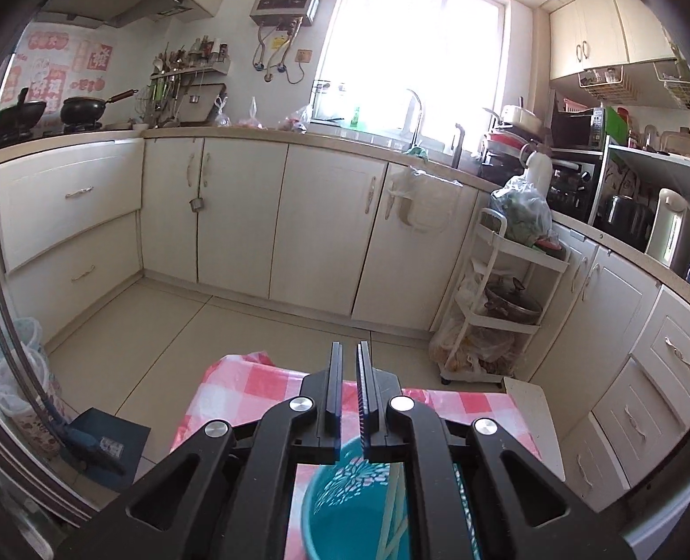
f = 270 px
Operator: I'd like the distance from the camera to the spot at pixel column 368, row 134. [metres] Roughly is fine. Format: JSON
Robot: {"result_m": 1.37}
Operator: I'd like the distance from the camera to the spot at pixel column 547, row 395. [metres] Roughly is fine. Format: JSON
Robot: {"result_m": 0.75}
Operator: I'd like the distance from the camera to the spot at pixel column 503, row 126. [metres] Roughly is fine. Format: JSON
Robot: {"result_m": 1.07}
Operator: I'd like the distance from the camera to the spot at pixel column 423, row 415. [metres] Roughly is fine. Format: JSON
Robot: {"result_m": 0.07}
